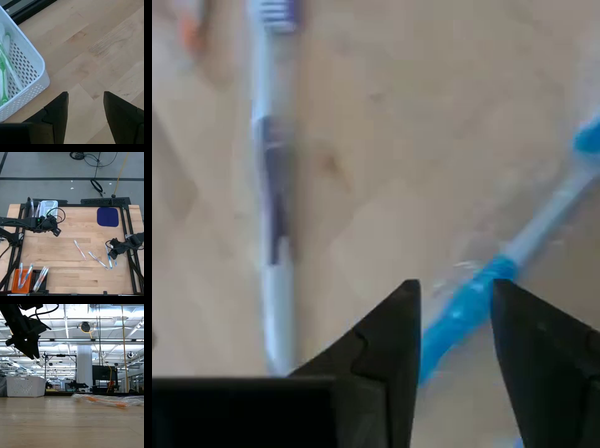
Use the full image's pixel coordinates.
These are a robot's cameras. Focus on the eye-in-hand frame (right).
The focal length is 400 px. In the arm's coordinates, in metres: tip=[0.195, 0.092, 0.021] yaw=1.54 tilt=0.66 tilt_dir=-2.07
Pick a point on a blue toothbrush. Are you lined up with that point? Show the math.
Blue toothbrush: pixel (562, 206)
Going straight down, the gripper lands at: (482, 281)
Error right in the image ≈ 0.022 m
Error up in the image ≈ 0.024 m
Image right, in the arm's axes = (cos(yaw), sin(yaw)) = (cos(1.54), sin(1.54)) = (0.031, 1.000)
Image up, in the arm's axes = (-sin(yaw), cos(yaw)) = (-1.000, 0.031)
Move = error right * image right + error up * image up = 0.022 * (0.031, 1.000) + 0.024 * (-1.000, 0.031) = (-0.023, 0.023) m
New position = tip + move = (0.195, 0.092) + (-0.023, 0.023) = (0.172, 0.115) m
Length of the move = sqrt((-0.023)^2 + 0.023^2) = 0.033 m
Lined up (within 0.02 m)? 0.033 >= 0.02, so no
